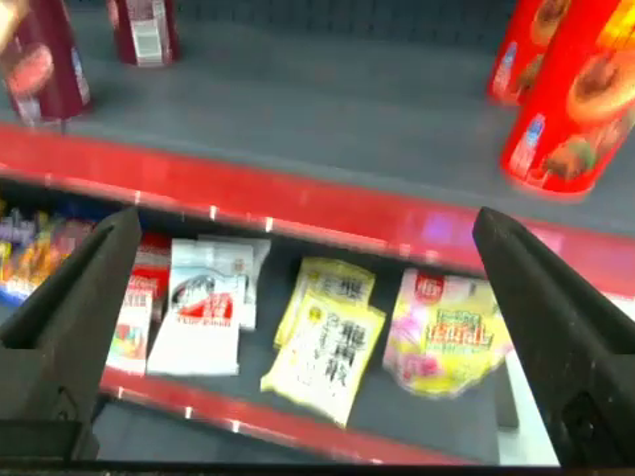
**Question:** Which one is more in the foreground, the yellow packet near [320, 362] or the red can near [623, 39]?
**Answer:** red can

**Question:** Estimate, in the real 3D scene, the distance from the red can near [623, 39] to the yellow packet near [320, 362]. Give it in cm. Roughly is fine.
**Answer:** 52

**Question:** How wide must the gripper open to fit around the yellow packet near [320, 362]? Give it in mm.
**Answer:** 116

